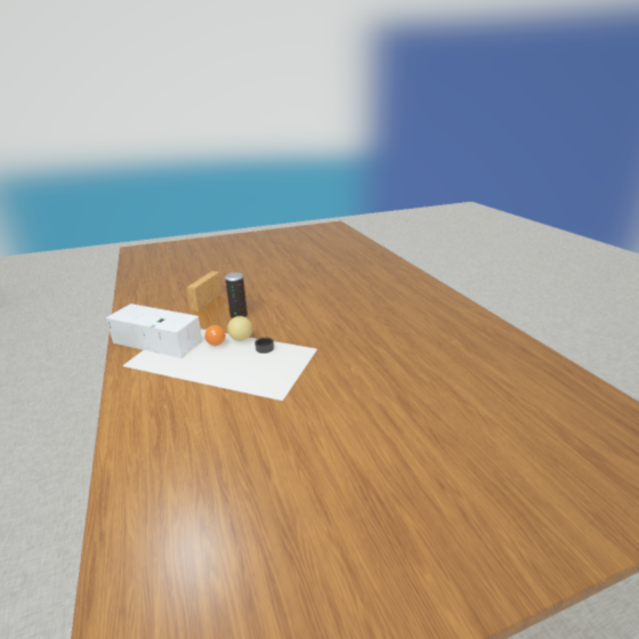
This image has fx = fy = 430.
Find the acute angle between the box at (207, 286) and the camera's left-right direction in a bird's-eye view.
Approx. 70 degrees
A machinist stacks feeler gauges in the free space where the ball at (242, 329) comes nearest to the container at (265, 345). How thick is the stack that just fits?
Approx. 1.2 inches
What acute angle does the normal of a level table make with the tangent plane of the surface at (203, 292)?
Approx. 0 degrees
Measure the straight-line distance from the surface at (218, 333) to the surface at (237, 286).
Approx. 6.9 inches
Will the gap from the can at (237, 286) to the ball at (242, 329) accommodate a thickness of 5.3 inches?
No
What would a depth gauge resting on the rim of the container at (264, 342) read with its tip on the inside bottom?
Approx. 0.6 inches
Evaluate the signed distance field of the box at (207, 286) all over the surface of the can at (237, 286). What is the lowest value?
Approx. 4.3 inches
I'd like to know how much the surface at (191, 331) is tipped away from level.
Approx. 90 degrees
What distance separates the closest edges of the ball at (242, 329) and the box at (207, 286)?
Approx. 8.1 inches
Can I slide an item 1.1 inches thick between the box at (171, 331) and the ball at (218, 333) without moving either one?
No
